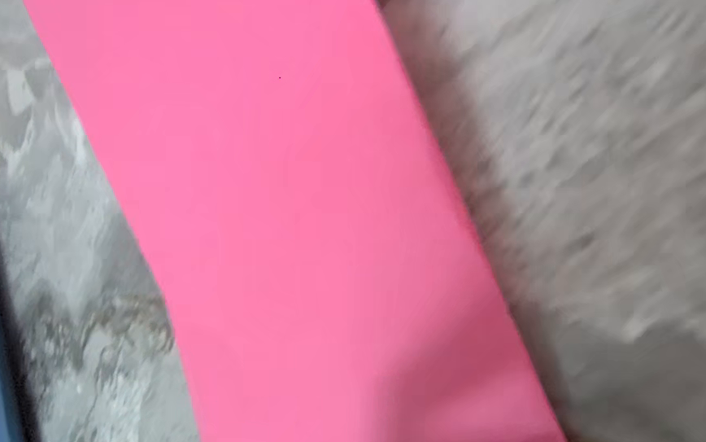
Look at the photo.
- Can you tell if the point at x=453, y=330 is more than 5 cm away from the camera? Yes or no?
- yes
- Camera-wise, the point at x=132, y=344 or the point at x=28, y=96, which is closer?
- the point at x=132, y=344
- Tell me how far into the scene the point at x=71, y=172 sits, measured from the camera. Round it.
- roughly 23 cm
